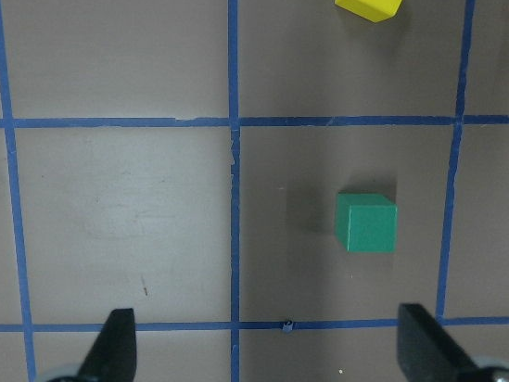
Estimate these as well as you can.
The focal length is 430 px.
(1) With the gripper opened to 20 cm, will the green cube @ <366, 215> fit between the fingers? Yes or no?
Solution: yes
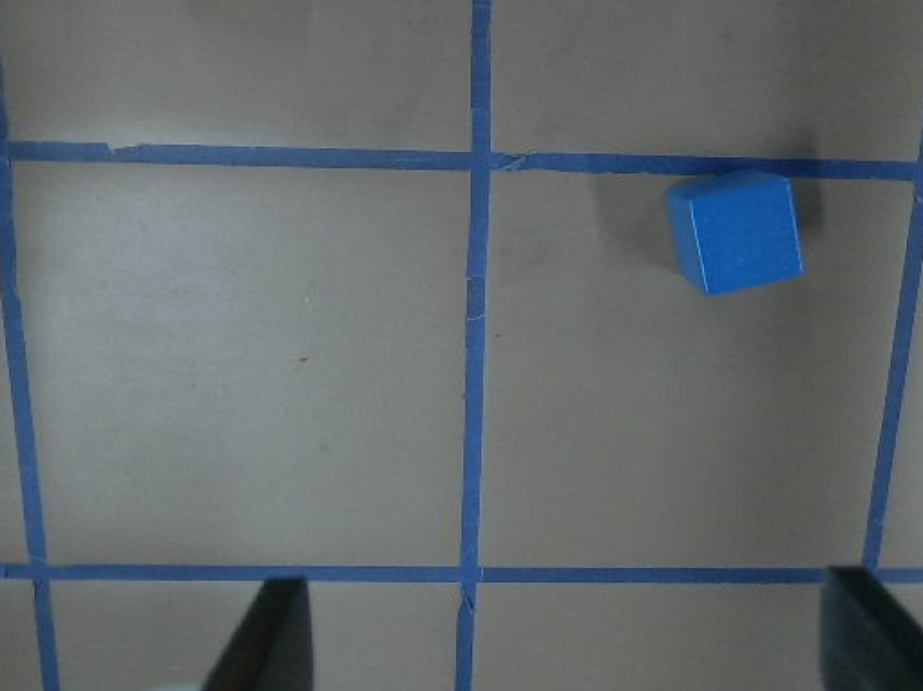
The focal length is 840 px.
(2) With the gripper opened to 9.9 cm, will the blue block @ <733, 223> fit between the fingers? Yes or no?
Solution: yes
